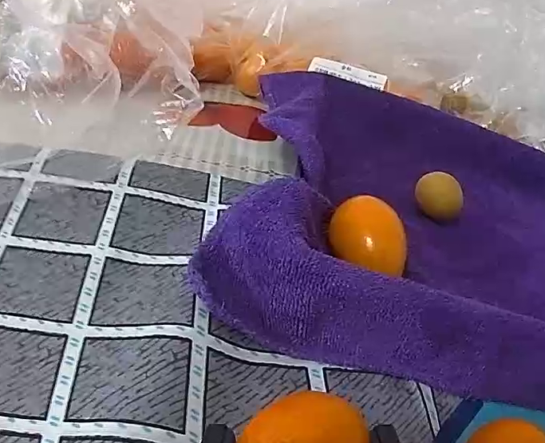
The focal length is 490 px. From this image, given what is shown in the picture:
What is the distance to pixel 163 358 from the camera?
0.15 meters

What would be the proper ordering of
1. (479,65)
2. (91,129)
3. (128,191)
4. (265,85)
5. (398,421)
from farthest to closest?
(479,65) → (265,85) → (91,129) → (128,191) → (398,421)

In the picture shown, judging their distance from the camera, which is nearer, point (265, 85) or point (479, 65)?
point (265, 85)

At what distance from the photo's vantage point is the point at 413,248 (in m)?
0.23

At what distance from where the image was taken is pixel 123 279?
0.577 feet

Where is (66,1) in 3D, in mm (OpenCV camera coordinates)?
(-127, -141, 266)

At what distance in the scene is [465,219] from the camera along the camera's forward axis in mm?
270

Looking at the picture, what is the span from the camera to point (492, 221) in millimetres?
278

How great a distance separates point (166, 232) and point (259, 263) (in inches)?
2.26

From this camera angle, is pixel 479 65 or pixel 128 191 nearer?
pixel 128 191

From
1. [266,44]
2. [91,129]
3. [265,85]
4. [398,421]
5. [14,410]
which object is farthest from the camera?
[266,44]

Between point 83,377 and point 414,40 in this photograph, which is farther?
point 414,40

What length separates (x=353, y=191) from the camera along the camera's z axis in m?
0.26

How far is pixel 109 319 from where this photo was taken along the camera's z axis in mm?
159

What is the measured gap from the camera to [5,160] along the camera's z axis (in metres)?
0.21

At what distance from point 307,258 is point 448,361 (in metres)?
0.06

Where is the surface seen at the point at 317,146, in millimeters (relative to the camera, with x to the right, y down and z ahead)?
(19, -33, 212)

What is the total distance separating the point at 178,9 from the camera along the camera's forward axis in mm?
326

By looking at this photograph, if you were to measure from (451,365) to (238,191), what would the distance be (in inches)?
5.00

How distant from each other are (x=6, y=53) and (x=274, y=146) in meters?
0.17

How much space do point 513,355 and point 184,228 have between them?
0.462 ft

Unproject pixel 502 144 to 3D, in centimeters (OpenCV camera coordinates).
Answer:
(16.1, -6.0, 32.0)

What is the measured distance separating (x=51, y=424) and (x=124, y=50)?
21.0 cm
